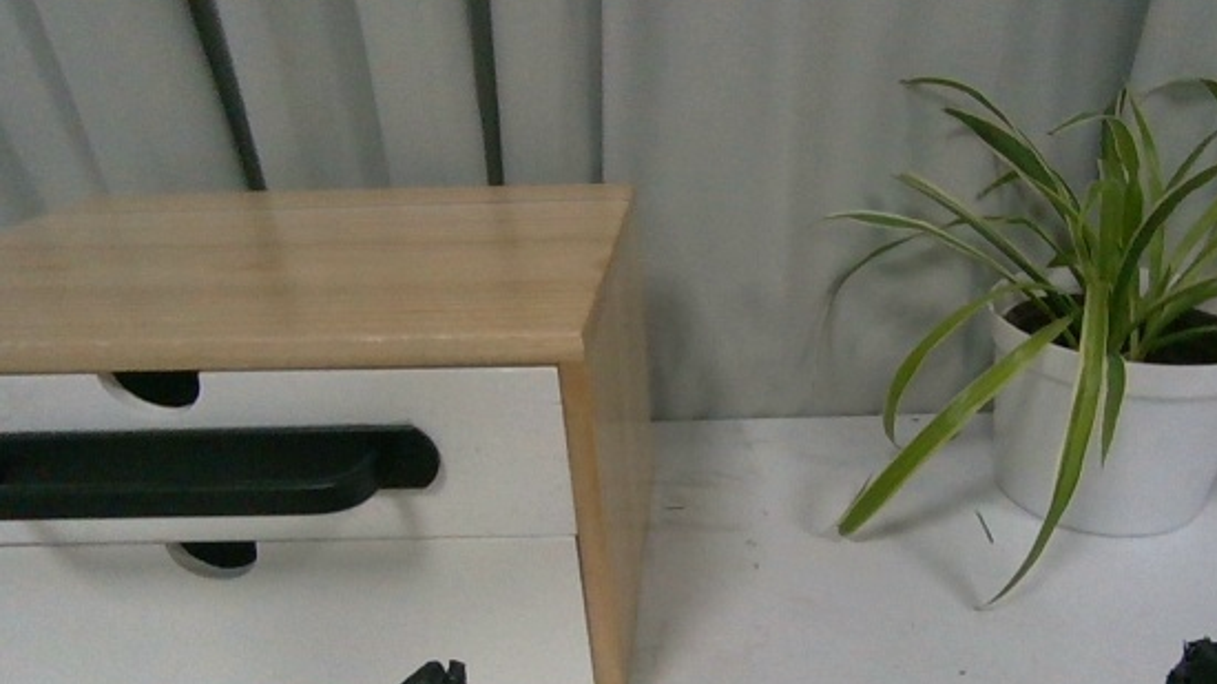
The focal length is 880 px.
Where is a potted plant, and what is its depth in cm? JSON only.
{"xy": [1122, 291], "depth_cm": 51.4}
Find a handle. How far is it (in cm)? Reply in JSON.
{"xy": [306, 468], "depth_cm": 33.1}
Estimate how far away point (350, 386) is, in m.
0.34
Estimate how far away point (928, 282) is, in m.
0.64
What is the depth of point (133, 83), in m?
0.54
